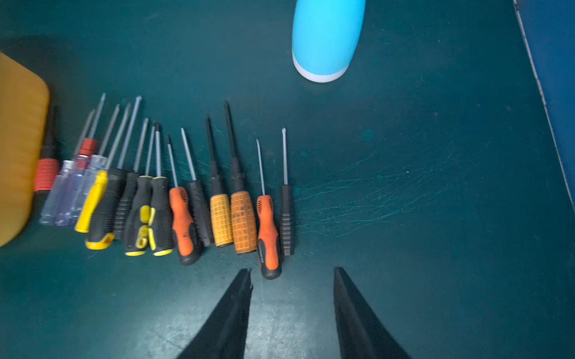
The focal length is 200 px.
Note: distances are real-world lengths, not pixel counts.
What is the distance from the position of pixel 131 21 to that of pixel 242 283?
0.418m

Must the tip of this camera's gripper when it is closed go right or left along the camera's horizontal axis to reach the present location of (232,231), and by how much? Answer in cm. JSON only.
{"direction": "left", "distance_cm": 6.3}

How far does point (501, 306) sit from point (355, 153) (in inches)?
8.81

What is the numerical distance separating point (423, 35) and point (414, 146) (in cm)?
16.6

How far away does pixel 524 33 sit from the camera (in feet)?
0.978

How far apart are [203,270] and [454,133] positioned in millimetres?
359

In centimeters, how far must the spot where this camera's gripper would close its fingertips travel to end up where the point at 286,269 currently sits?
15.1

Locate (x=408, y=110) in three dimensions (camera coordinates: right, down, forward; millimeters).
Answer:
(167, -81, 274)

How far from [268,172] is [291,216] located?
61mm

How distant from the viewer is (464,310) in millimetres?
223

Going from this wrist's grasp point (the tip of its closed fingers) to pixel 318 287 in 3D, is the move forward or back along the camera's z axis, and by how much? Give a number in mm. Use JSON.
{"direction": "forward", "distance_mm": 136}

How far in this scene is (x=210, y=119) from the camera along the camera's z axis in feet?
0.909

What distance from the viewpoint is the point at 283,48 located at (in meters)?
0.298

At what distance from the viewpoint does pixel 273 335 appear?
0.728ft

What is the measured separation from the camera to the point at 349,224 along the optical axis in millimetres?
245

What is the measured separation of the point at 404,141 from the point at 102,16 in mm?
489

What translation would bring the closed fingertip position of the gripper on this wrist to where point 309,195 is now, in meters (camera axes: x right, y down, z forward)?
(0.029, -0.026, 0.158)

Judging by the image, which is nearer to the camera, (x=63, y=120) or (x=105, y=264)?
(x=105, y=264)

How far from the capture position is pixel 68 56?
0.993ft

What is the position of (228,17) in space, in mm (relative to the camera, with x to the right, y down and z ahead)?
(-89, -226, 312)

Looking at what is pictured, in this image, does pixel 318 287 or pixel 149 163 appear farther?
pixel 149 163

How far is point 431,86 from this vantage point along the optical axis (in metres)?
0.281

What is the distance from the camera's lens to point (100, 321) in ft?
0.748

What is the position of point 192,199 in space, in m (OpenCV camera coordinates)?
(-0.115, 0.029, 0.248)
